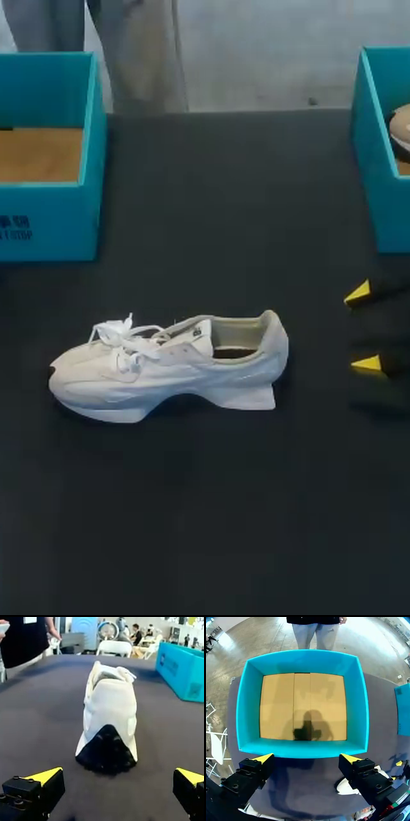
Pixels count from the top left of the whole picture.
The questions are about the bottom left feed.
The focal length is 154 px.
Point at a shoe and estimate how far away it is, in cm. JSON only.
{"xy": [110, 715], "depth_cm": 16.8}
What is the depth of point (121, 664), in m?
0.76
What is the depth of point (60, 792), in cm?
10.9
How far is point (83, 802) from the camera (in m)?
0.16
